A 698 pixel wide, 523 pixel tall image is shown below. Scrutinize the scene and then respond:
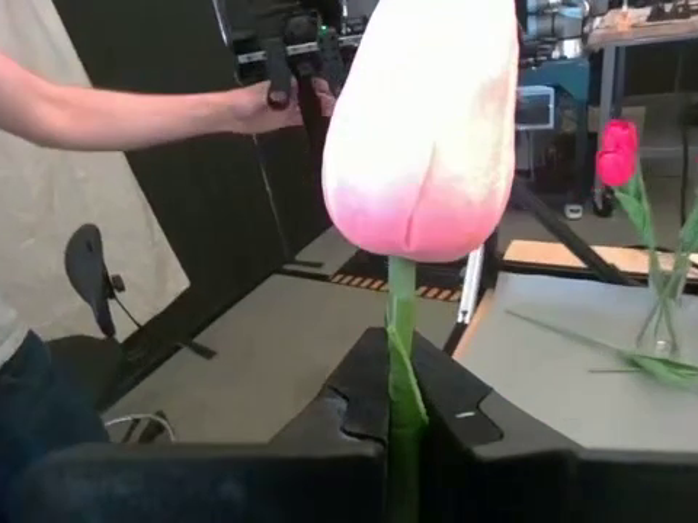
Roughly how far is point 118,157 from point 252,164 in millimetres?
780

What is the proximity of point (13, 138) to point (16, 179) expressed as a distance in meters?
0.14

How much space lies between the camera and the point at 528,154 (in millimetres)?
2764

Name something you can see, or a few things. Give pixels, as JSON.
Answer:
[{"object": "clear vase", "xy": [658, 330]}]

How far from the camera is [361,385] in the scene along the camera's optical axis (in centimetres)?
7.4

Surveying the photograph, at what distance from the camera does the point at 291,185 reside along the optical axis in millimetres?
2875

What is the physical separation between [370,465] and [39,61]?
2.04 metres

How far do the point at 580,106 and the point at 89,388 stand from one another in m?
2.52

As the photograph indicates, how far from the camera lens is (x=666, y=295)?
603 millimetres

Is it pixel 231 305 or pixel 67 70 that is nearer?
pixel 67 70

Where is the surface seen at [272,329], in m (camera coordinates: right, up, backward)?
(-0.370, -0.328, -2.286)

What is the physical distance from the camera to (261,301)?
8.342 ft

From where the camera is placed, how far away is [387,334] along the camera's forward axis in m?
0.10

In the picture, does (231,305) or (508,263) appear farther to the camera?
(231,305)

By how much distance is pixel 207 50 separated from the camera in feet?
7.40

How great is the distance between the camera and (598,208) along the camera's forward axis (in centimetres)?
260.7

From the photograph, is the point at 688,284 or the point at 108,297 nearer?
the point at 688,284

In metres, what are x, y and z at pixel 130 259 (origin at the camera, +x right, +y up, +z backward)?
(-0.951, 0.009, -2.040)
